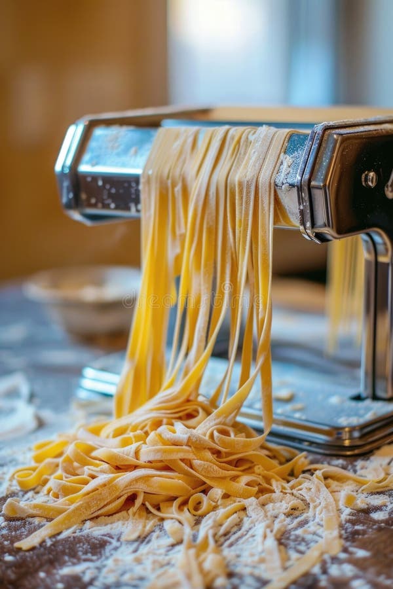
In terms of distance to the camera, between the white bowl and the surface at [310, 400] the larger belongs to the white bowl.
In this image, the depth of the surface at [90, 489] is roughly 37.4 inches.
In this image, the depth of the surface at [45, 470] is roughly 39.4 inches.
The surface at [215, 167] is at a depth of 39.6 inches.
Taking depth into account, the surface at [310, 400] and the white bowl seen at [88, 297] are 14.8 inches apart.
